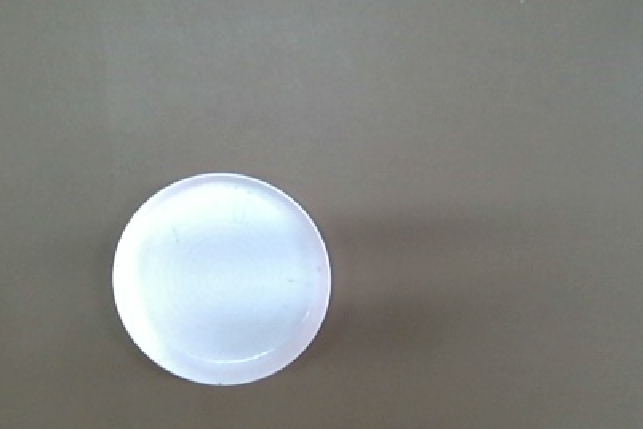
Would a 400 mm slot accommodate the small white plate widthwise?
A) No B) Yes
B) Yes
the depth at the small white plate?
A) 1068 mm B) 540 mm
B) 540 mm
